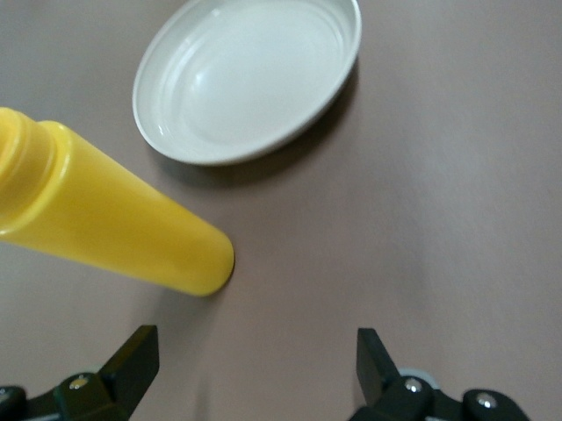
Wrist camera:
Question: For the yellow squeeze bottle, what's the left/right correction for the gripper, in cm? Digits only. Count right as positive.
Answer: -6.5

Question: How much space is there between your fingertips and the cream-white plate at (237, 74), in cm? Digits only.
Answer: 22.1

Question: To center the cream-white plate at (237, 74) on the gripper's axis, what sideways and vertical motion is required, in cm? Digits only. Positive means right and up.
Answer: -2.7, +16.2

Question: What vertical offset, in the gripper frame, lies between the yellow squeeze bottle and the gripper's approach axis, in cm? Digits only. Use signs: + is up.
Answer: +6.7

